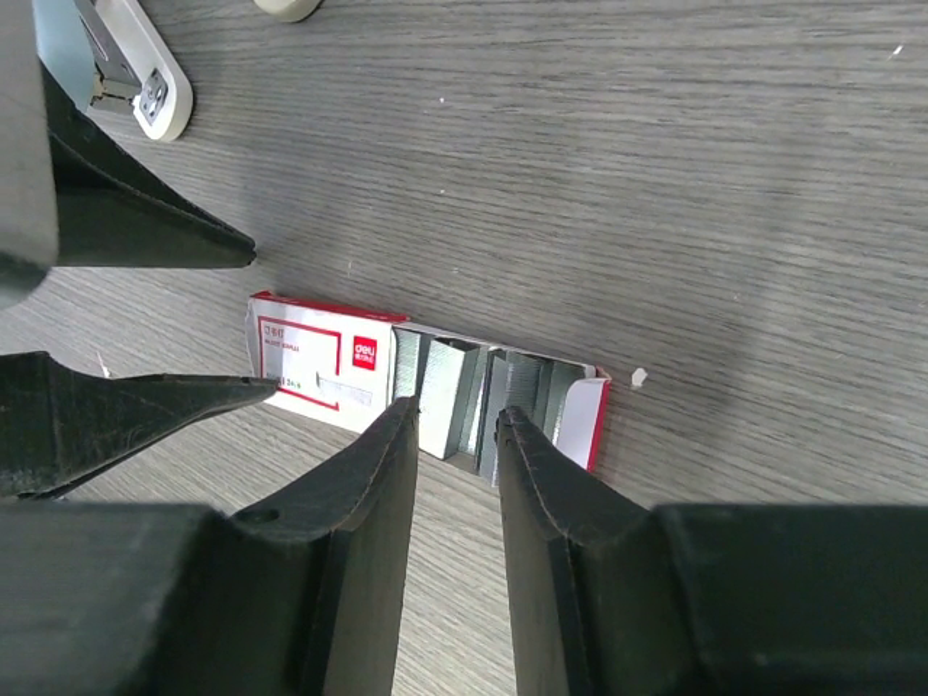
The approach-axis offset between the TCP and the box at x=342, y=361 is 1.3 in.
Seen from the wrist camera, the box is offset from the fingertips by 1.5 in to the left.
